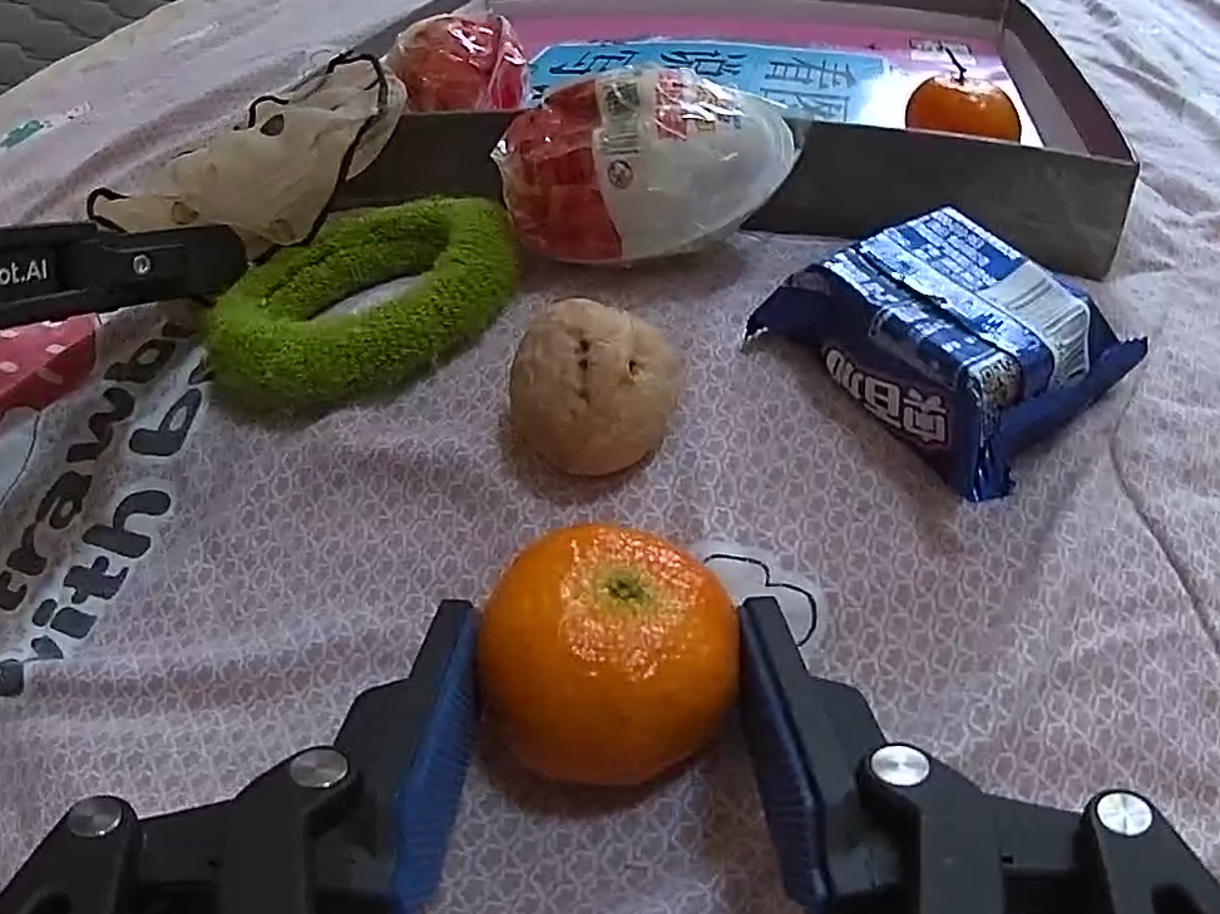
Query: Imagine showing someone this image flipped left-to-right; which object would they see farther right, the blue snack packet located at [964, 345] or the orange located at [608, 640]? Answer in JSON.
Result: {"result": "the orange"}
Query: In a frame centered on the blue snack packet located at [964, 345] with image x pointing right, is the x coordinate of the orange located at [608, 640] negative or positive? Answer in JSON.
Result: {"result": "negative"}
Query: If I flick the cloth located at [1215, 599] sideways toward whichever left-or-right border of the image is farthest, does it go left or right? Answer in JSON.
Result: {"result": "left"}
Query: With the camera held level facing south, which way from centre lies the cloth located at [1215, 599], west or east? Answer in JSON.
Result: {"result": "west"}
